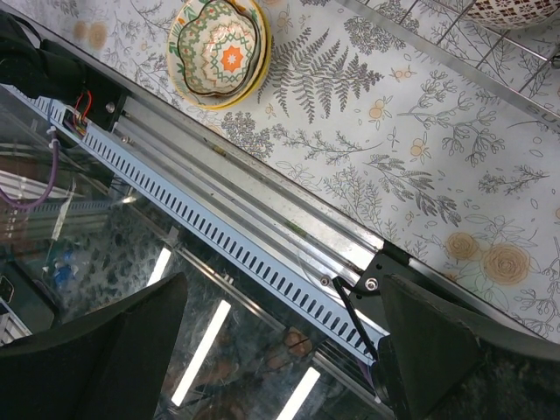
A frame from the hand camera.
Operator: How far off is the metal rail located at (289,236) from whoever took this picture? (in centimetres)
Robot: roughly 41.0 cm
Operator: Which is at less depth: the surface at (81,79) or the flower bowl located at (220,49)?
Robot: the flower bowl located at (220,49)
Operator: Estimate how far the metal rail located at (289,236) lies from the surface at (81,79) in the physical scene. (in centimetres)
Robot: roughly 39.1 cm
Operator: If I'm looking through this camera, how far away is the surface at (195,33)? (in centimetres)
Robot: roughly 38.1 cm
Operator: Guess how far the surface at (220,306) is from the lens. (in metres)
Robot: roughly 0.455 m
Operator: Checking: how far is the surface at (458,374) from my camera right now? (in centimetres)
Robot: roughly 7.9 cm
